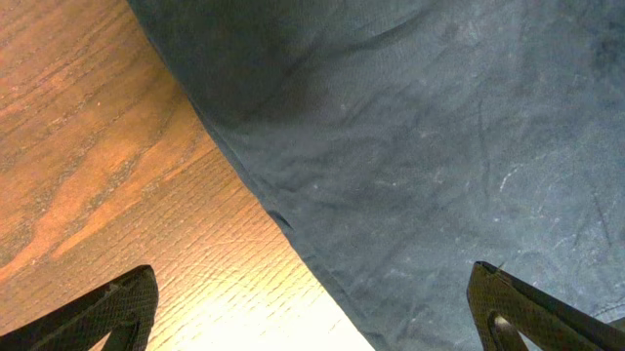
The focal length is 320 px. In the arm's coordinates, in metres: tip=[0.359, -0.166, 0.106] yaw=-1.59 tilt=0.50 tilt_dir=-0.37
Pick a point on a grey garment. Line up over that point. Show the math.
Grey garment: pixel (413, 118)
Going straight down, the gripper lands at: (277, 234)
Gap right in the image ≈ 0.088 m
Gap up in the image ≈ 0.078 m
Image right, in the arm's axes = (cos(yaw), sin(yaw)) = (cos(-1.59), sin(-1.59)) = (-0.019, -1.000)
Image up, in the arm's axes = (-sin(yaw), cos(yaw)) = (1.000, -0.019)
Move = gap right * image right + gap up * image up = 0.088 * (-0.019, -1.000) + 0.078 * (1.000, -0.019) = (0.076, -0.089) m
Goal = tip + move = (0.359, -0.166) + (0.076, -0.089) = (0.435, -0.255) m
Distance to move = sqrt(0.076^2 + (-0.089)^2) = 0.117 m
Lined up already (within 0.02 m)? 0.117 >= 0.02, so no
